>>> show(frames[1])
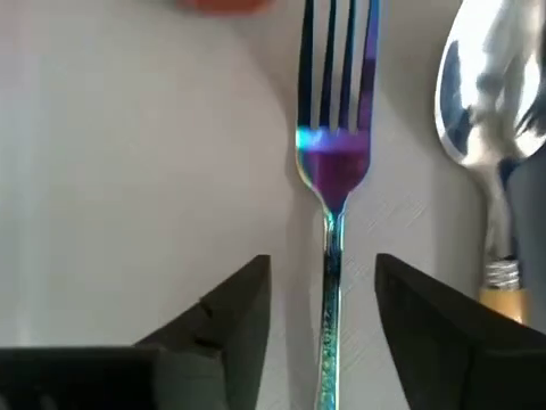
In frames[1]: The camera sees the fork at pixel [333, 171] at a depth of 115 millimetres.
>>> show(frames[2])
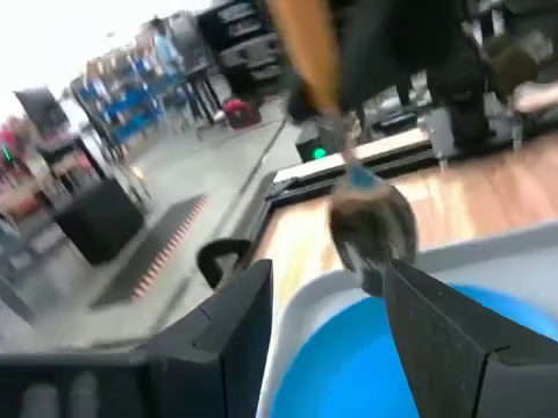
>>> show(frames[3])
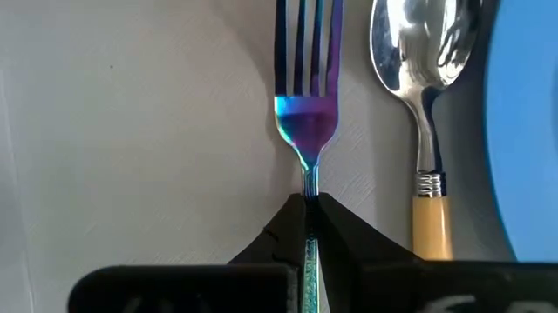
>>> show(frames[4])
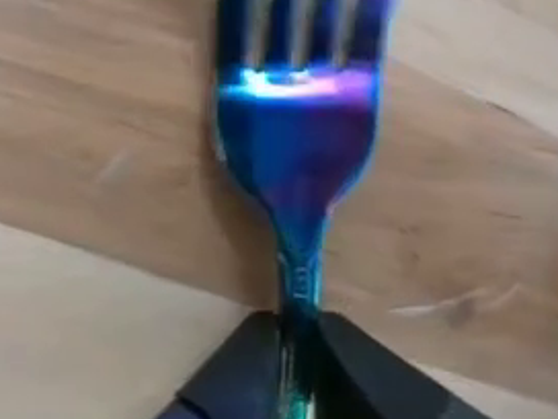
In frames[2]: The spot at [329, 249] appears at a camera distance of 540 millimetres.
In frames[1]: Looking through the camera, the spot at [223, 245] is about 122 millimetres away.
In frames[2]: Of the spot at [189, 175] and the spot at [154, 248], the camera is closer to the spot at [154, 248].
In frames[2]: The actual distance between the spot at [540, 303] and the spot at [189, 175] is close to 4306 millimetres.
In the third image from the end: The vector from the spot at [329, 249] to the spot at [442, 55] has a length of 389 millimetres.
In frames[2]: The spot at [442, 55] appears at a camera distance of 174 millimetres.
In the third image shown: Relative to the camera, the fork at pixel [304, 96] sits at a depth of 102 millimetres.
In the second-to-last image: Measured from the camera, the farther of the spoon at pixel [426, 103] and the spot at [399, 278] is the spoon at pixel [426, 103].
